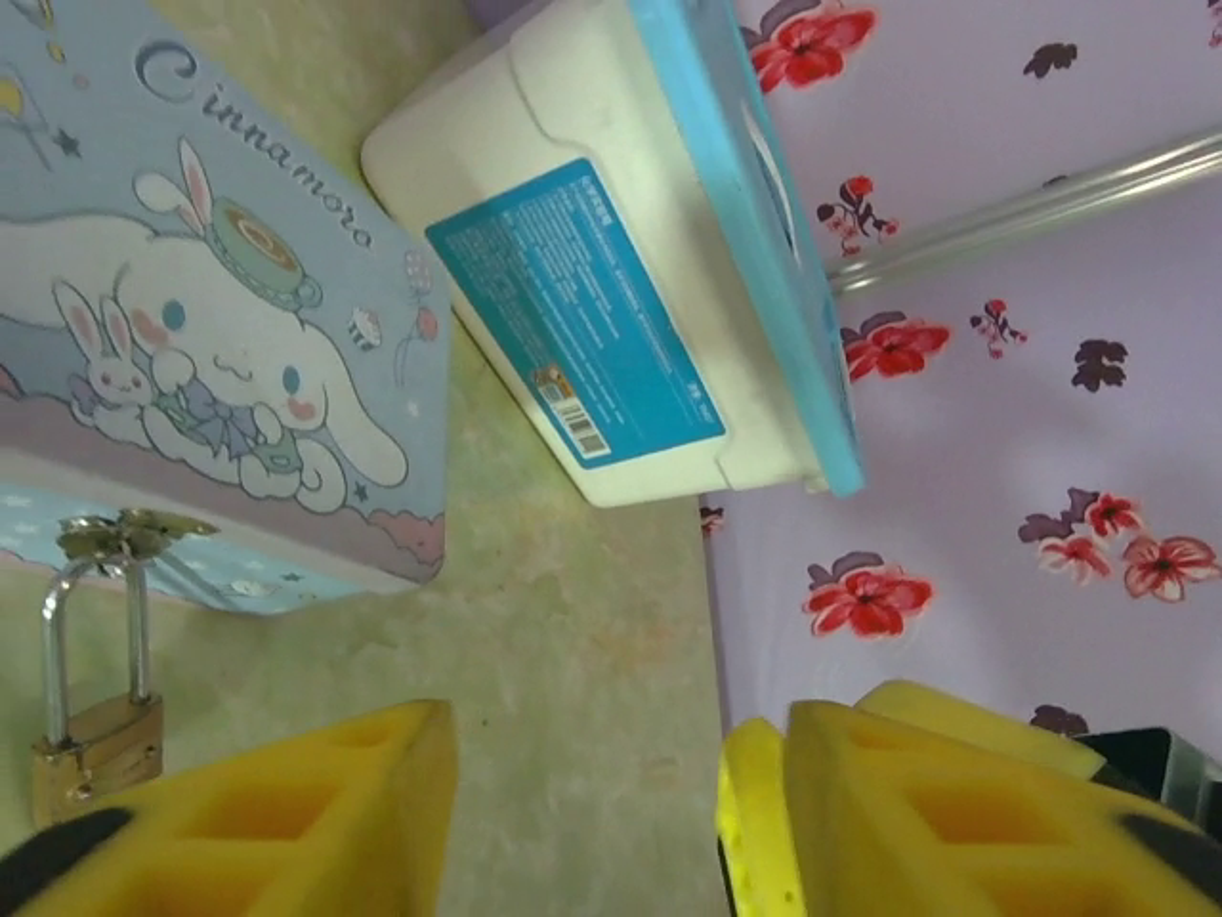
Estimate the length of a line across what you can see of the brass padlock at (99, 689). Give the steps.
Physical size ≈ 2.7 cm
Opposite edges: (45, 687), (152, 692)
Size in pixels = sqrt((152 - 45)^2 + (692 - 687)^2) = 107 px
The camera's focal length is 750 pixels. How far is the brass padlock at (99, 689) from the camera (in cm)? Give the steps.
Depth = focal length * physical size / size in pixels = 750 * 2.7 / 107 = 18.9 cm
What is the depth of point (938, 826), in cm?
7.0
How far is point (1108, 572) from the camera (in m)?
0.637
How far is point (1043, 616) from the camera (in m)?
0.645
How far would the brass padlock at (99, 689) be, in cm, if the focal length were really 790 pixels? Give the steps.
Depth = focal length * physical size / size in pixels = 790 * 2.7 / 107 = 19.9 cm
